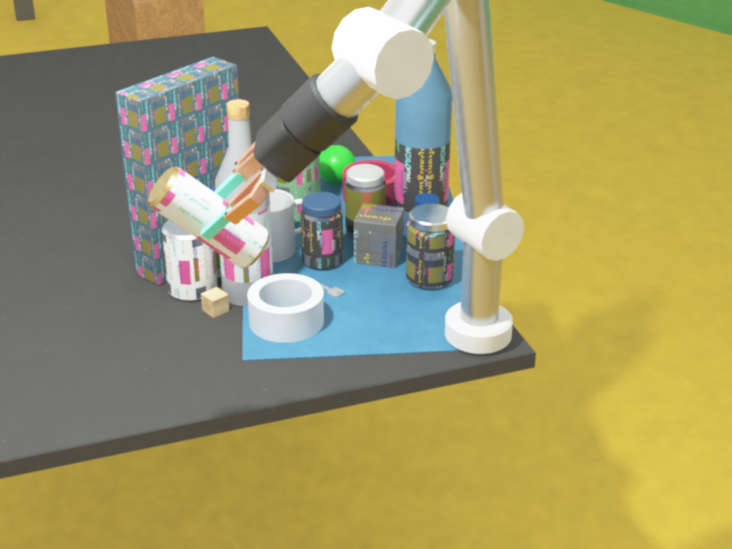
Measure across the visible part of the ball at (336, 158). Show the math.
Real size ≈ 6.4 cm
Edges: (324, 178), (344, 147)
Size in the image = sqrt((344 - 324)^2 + (178 - 147)^2) = 37 px
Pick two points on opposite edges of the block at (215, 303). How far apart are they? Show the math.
Real size ≈ 4.0 cm
Edges: (214, 288), (216, 316)
Size in the image = sqrt((216 - 214)^2 + (316 - 288)^2) = 28 px
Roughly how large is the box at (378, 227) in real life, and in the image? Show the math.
Real size ≈ 9.4 cm
Edges: (375, 265), (381, 205)
Size in the image = sqrt((381 - 375)^2 + (265 - 205)^2) = 60 px
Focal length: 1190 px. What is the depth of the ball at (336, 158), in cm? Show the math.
Depth = focal length * real size / size in the image = 1190 * 6.4 / 37 = 205.8 cm
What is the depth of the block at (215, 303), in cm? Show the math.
Depth = focal length * real size / size in the image = 1190 * 4.0 / 28 = 170.0 cm
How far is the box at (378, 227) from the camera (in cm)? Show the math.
Depth = focal length * real size / size in the image = 1190 * 9.4 / 60 = 186.4 cm
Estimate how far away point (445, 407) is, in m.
2.713
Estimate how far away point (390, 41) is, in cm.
114.2
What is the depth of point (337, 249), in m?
1.818
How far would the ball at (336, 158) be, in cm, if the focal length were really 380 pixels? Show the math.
Depth = focal length * real size / size in the image = 380 * 6.4 / 37 = 65.7 cm
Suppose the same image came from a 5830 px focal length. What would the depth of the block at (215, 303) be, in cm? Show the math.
Depth = focal length * real size / size in the image = 5830 * 4.0 / 28 = 832.9 cm
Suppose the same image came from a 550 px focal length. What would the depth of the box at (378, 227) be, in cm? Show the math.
Depth = focal length * real size / size in the image = 550 * 9.4 / 60 = 86.2 cm
